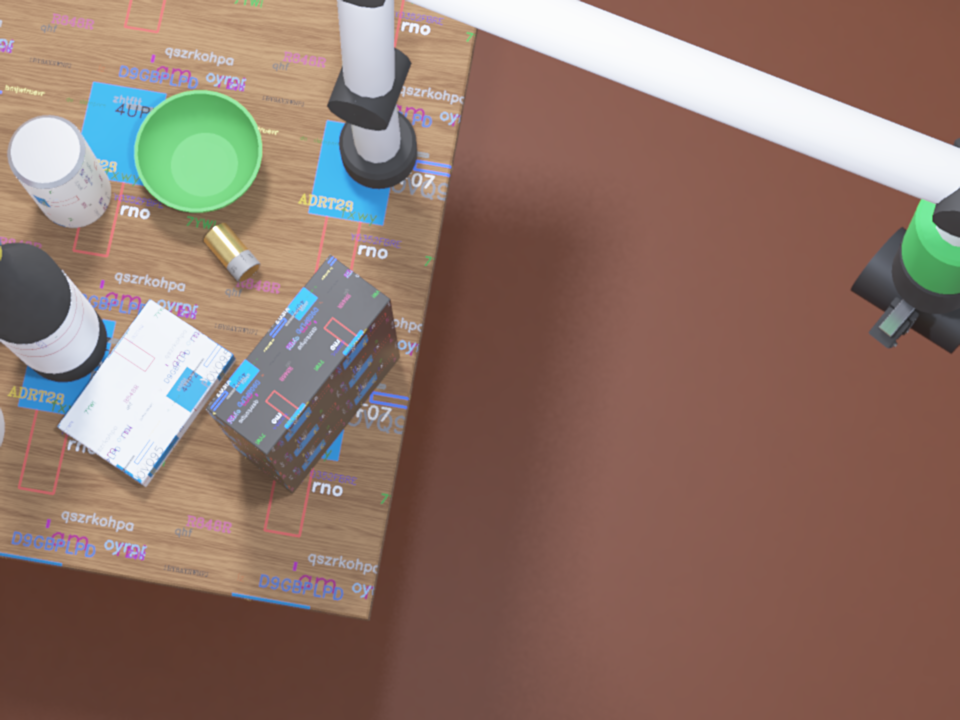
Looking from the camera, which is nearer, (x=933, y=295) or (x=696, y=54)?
(x=696, y=54)

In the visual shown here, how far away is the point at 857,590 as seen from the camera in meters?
2.240

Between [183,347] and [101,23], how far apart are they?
33.0 cm

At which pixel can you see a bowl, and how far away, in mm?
(198,151), 1637 mm

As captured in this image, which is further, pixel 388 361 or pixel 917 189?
pixel 388 361

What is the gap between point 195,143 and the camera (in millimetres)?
1639

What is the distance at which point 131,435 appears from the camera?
1.561 m

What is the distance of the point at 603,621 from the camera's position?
2.229 meters

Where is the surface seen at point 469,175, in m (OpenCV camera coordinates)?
(-0.014, -0.244, 2.356)

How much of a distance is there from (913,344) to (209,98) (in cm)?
108.7

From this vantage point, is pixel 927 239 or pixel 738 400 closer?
pixel 927 239

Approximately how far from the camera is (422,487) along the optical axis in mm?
2264

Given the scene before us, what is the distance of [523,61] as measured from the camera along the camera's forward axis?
239.1 centimetres

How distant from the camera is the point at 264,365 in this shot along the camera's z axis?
4.538ft

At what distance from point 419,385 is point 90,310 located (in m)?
0.803

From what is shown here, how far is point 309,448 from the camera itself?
1.503 m

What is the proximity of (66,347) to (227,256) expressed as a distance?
17.6 cm

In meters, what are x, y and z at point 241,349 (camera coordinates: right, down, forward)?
(-0.214, -0.009, 1.601)
